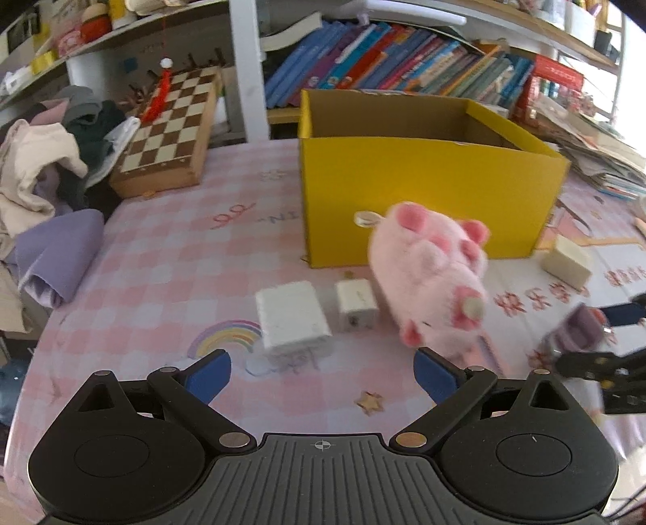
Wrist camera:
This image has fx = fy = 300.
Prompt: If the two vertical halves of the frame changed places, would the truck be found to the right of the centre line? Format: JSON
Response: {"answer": "no"}

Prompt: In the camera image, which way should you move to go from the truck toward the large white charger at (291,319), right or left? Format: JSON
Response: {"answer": "left"}

